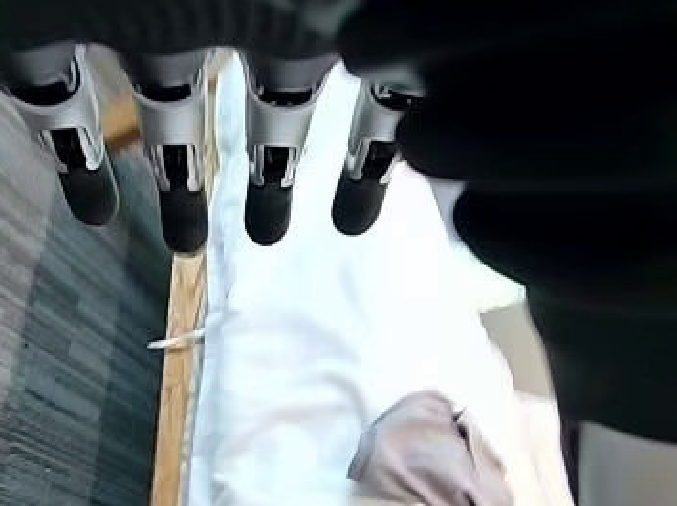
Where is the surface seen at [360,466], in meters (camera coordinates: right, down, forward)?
(0.022, 0.196, 0.527)

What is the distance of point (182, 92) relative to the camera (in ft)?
0.461

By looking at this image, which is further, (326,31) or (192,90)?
(192,90)

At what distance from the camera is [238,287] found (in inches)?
29.23

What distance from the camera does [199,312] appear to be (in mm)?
794

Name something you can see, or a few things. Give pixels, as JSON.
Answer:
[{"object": "grey garment", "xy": [436, 474]}]

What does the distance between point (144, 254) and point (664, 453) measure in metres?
1.295

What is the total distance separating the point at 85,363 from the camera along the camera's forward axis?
1003mm

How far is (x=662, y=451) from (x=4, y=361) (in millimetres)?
944

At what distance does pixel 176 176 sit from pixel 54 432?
0.877m

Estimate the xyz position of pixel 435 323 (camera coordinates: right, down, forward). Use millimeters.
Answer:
(113, 86, 719)

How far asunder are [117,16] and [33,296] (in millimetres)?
998

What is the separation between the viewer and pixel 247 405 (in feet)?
2.085

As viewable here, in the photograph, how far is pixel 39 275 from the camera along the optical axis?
38.37 inches

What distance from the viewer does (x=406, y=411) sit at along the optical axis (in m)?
0.584

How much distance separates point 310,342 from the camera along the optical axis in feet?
2.190

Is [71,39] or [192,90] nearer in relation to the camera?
[71,39]

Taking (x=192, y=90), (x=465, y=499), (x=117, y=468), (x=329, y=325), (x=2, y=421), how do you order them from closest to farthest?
(x=192, y=90)
(x=465, y=499)
(x=329, y=325)
(x=2, y=421)
(x=117, y=468)
